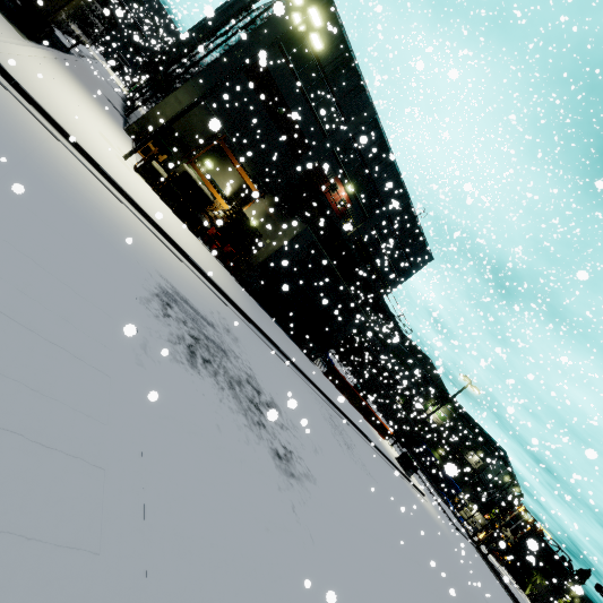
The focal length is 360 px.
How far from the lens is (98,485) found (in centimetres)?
370

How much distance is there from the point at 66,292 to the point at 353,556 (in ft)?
26.9

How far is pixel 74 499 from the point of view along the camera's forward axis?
336cm

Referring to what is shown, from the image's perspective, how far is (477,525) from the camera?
76462 millimetres

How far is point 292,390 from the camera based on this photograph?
14815 millimetres

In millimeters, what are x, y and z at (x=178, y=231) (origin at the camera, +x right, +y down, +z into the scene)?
(-5019, -2909, 14559)

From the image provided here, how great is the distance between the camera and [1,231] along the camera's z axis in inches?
194

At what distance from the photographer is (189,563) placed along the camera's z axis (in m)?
4.09

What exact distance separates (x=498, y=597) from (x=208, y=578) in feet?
129

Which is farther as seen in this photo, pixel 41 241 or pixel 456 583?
pixel 456 583

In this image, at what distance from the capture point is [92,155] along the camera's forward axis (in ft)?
34.4

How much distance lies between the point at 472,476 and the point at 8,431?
87119 mm

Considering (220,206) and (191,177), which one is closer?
(191,177)

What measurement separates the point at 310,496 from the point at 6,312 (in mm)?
7318

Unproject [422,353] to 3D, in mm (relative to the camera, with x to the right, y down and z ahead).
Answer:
(25897, 10787, 78414)

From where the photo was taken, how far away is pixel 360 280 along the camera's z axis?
3397 cm

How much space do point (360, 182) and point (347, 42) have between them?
383 inches

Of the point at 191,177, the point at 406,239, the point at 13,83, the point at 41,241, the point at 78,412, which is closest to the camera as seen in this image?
the point at 78,412

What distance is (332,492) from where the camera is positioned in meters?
10.4

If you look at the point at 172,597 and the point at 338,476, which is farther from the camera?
the point at 338,476

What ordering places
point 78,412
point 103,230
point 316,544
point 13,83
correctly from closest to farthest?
1. point 78,412
2. point 316,544
3. point 103,230
4. point 13,83

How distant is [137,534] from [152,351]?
10.8 ft

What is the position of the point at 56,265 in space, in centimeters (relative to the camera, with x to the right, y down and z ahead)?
(-380, -58, 556)
